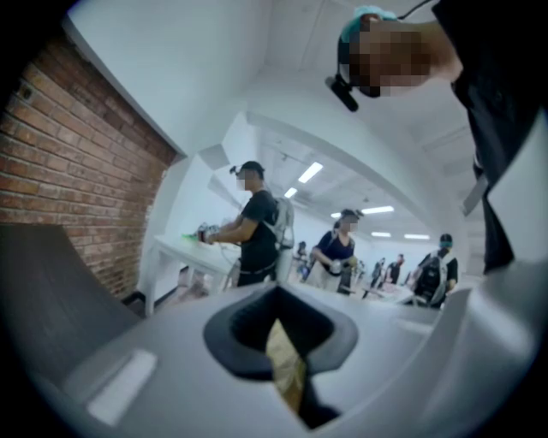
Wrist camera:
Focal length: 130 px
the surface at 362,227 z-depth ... 456.4cm
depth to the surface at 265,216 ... 87.7cm
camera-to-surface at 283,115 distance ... 105.9cm
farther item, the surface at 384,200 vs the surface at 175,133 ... the surface at 384,200
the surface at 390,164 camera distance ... 123.3cm
